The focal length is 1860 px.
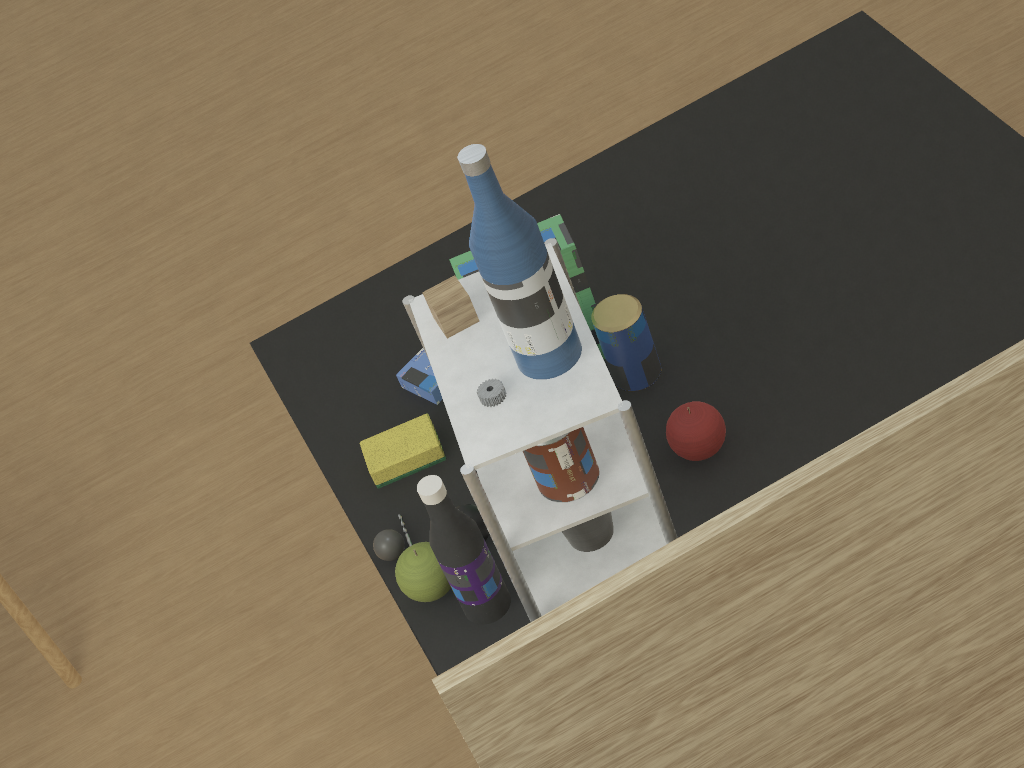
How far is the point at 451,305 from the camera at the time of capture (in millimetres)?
2130

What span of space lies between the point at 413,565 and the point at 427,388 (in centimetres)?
33.4

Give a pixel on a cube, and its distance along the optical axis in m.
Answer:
[451, 306], 2.131 m

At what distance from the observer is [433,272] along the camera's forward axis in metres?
2.706

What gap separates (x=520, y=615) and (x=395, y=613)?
91.9 cm

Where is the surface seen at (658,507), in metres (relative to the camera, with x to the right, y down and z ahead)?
(0.167, 0.141, 2.120)

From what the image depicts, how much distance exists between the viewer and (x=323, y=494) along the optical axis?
11.026 ft

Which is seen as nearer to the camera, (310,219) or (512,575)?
(512,575)

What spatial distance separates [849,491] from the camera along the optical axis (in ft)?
5.931

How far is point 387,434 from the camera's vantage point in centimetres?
246.1

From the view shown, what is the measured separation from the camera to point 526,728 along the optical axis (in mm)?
1811

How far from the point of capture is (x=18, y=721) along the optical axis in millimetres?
3198

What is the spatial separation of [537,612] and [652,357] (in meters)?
0.403

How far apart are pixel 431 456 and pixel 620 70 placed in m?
1.741

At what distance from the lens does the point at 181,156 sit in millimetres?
4200

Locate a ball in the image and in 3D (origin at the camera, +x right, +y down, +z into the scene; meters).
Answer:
(388, 545), at (-0.154, 0.202, 2.326)

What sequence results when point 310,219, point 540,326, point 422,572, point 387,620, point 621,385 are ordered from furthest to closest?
point 310,219 → point 387,620 → point 621,385 → point 422,572 → point 540,326

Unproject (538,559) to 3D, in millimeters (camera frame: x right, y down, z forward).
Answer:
(32, 215, 2280)

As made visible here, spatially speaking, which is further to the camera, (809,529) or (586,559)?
(586,559)
